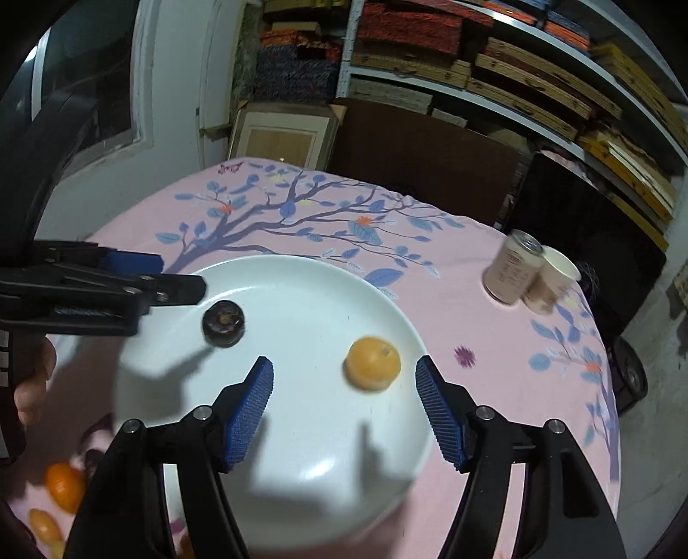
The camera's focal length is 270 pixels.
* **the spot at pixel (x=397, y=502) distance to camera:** 123 mm
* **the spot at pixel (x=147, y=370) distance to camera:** 171 mm
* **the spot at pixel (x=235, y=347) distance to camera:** 218 mm
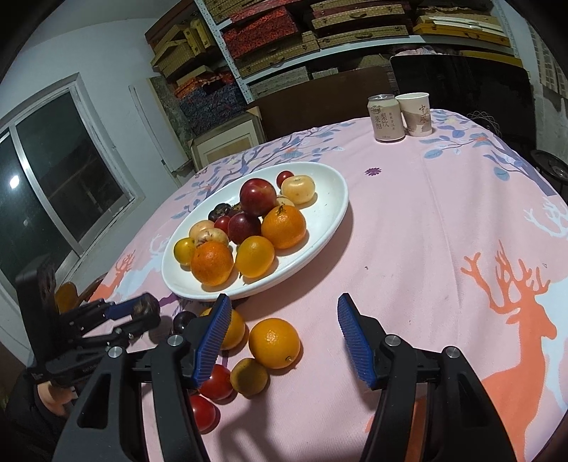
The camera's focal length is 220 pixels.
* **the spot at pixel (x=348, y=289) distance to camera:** 174 mm
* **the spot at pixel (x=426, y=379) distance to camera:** 59 mm
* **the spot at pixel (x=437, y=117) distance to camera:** 375 mm
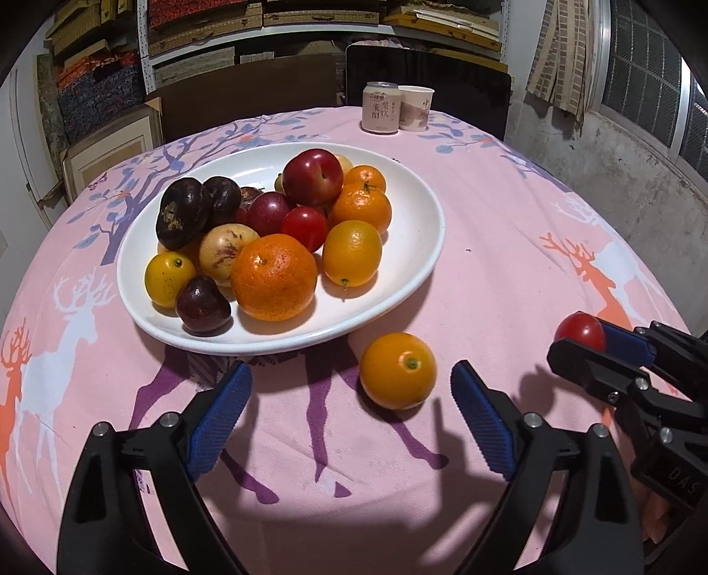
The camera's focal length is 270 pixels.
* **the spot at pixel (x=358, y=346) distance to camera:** 153 mm
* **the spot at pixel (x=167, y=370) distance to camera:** 136 mm
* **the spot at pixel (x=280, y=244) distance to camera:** 136 mm
